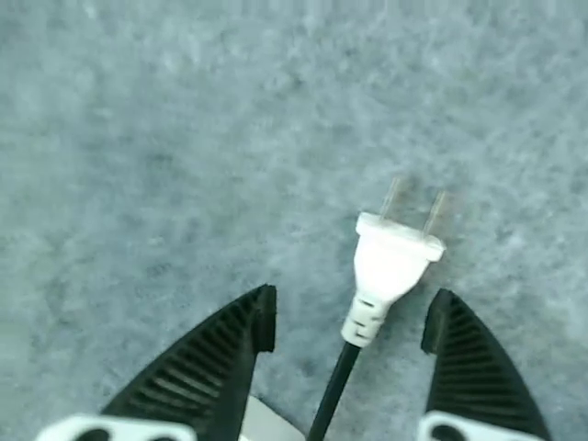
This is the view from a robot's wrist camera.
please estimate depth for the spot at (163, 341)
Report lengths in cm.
About 16.0 centimeters

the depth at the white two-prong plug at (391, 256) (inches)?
About 4.4 inches

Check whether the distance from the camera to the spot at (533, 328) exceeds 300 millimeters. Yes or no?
No

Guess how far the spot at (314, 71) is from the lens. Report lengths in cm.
About 11.2 centimeters

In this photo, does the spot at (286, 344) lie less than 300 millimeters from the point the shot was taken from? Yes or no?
Yes

